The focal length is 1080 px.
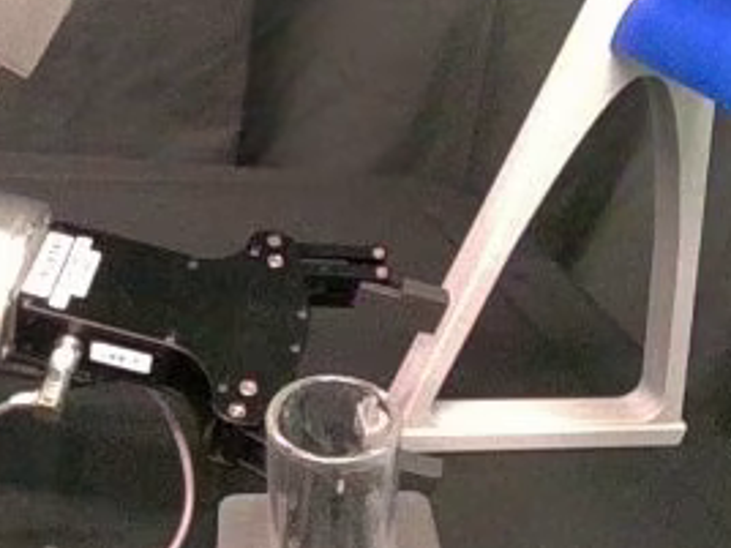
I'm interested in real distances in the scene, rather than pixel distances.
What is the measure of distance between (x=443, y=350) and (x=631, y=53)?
16.3 cm

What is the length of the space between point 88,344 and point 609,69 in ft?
0.83

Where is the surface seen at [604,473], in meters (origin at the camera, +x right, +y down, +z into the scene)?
(0.119, 0.100, 0.572)

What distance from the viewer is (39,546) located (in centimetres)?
42.6

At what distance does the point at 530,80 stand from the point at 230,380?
58.5cm

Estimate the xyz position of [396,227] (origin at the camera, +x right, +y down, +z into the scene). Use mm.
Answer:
(22, -35, 802)

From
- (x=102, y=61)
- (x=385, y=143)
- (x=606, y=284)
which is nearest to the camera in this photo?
(x=102, y=61)

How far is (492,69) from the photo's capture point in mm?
869

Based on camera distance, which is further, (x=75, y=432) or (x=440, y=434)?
(x=440, y=434)

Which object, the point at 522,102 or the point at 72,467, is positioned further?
the point at 522,102

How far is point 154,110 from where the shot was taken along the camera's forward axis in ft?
2.71

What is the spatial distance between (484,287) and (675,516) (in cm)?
14.8

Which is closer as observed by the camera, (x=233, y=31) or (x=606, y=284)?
(x=233, y=31)

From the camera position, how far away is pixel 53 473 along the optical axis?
46.7 cm

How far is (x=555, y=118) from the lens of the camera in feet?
1.58

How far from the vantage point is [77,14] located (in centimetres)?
77.4

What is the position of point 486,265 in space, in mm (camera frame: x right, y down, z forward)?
(55, -5, 511)

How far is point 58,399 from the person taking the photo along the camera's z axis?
347 mm

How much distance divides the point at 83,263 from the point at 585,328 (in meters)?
0.41

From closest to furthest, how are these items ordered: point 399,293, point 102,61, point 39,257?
point 39,257, point 399,293, point 102,61

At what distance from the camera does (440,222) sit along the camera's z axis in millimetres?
827

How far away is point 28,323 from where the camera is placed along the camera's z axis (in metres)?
0.36

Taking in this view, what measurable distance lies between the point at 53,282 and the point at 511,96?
1.930 feet
